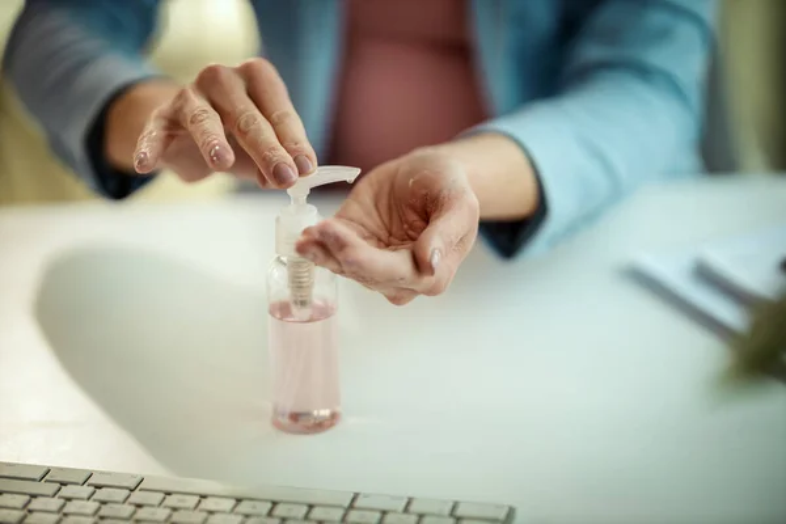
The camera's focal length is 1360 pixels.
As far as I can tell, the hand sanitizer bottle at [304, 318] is 28 inches from the camera.
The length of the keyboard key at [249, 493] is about 4 inches.
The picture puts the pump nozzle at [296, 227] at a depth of 27 inches.
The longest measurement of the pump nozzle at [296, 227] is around 3 inches.
